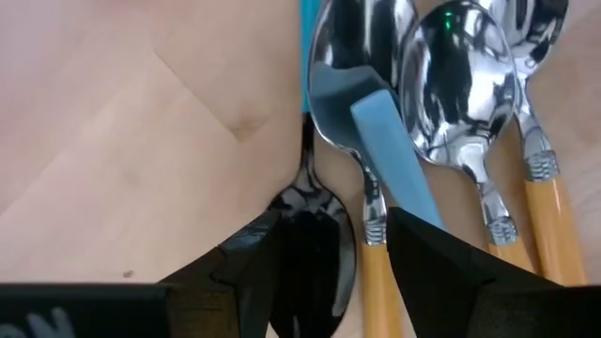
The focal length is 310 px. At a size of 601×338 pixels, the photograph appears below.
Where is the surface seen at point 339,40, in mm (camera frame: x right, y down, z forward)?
(12, -45, 104)

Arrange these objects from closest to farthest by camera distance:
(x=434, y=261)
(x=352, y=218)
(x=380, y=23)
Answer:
1. (x=434, y=261)
2. (x=380, y=23)
3. (x=352, y=218)

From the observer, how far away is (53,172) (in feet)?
0.404

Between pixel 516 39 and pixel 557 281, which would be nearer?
pixel 516 39

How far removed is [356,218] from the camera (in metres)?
0.126

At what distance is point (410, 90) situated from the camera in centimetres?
10.8

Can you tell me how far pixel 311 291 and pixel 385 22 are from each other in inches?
4.01

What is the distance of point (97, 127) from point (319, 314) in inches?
4.49

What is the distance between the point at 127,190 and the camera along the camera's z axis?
4.94 inches

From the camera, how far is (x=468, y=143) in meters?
0.111

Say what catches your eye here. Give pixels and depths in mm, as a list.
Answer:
- dark shiny spoon bowl (315,253): 117 mm
- blue handle (390,149): 110 mm

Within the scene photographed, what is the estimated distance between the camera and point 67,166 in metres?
0.123

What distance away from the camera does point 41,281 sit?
138 millimetres

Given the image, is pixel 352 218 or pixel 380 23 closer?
pixel 380 23

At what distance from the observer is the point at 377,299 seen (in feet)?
0.439

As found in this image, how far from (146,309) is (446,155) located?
10.9cm

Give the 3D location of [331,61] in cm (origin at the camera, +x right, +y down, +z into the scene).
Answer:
(1.0, -3.8, 10.6)

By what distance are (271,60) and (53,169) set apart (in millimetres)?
99
